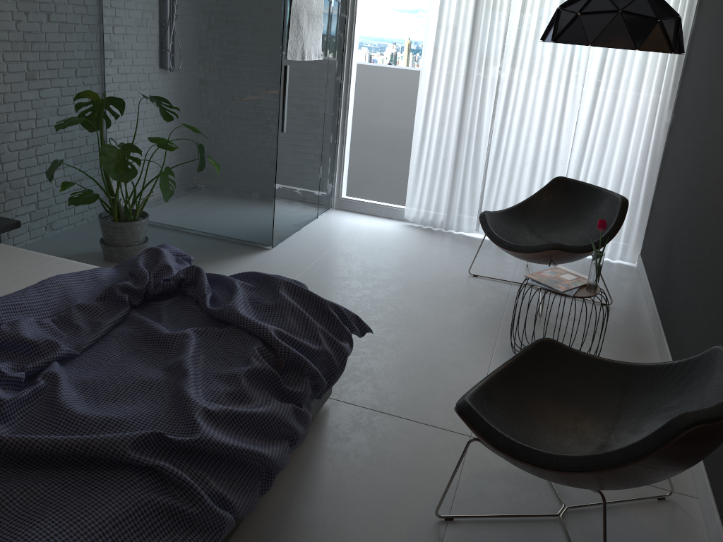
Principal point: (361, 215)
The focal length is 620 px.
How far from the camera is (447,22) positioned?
4.72 m

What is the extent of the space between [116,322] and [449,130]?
3351mm

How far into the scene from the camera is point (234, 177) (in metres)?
4.36

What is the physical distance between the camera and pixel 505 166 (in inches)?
192

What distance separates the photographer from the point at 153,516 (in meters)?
1.40

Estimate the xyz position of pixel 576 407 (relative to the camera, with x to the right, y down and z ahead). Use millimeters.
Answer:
(782, 700, 2269)

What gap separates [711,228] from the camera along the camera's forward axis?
112 inches

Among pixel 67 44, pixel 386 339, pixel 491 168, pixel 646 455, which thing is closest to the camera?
pixel 646 455

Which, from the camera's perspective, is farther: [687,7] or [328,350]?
[687,7]

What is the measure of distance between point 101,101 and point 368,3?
2254mm

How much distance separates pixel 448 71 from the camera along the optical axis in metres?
4.78

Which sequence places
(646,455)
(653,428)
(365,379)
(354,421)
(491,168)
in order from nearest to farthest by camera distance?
1. (646,455)
2. (653,428)
3. (354,421)
4. (365,379)
5. (491,168)

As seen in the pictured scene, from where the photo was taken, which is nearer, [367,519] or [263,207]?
[367,519]

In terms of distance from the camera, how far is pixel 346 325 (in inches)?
92.5

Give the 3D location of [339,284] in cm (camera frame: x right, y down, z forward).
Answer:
(-14, 43, 393)

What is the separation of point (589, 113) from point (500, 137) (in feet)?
2.17

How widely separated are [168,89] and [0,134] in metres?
1.09

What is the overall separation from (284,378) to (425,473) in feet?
2.44

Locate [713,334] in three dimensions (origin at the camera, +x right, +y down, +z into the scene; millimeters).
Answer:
(1430, 483, 2534)

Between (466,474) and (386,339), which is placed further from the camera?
(386,339)

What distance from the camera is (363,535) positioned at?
2.01m

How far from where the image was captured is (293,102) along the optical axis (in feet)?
14.1

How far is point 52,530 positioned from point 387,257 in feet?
10.8
